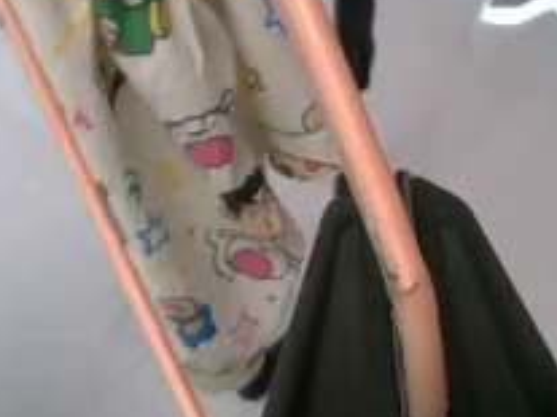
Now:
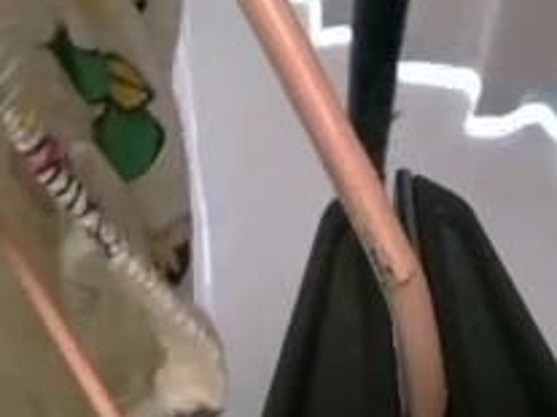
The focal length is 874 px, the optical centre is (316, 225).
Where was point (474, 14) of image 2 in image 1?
out of view
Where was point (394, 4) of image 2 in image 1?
out of view
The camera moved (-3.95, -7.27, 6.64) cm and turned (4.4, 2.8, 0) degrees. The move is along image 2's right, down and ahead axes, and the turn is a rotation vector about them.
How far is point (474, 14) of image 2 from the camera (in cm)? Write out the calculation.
Match in image 1: out of view, so can't triangulate
Estimated depth ≈ 131.3 cm
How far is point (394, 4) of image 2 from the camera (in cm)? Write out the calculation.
Match in image 1: out of view, so can't triangulate
Estimated depth ≈ 64.5 cm
